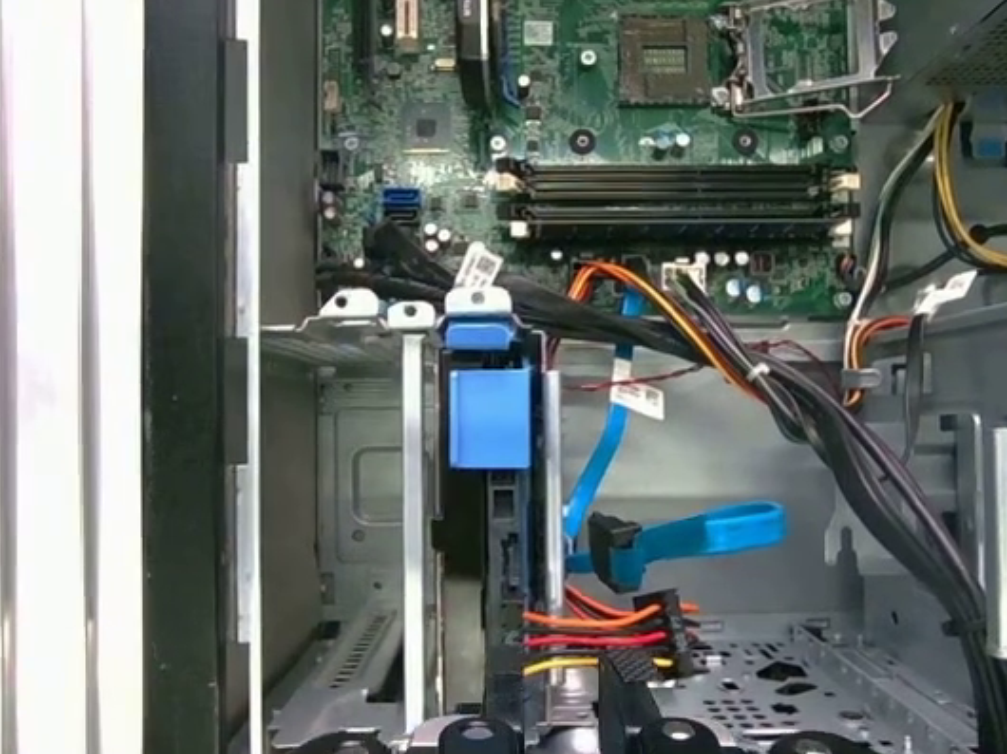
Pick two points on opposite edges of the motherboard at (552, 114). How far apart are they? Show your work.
Real size ≈ 24.2 cm
Edge pixels: (320, 108), (852, 124)
Size in the image = √((852 − 320)² + (124 − 108)²) = 532 px
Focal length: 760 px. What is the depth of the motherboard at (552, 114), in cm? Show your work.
Distance from the camera = focal length × real size ÷ size in the image = 760 × 24.2 ÷ 532 = 34.6 cm
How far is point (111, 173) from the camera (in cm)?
36.0
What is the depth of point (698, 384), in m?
0.36
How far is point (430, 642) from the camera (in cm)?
20.4
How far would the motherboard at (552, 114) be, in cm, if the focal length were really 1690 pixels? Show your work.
Distance from the camera = focal length × real size ÷ size in the image = 1690 × 24.2 ÷ 532 = 76.9 cm
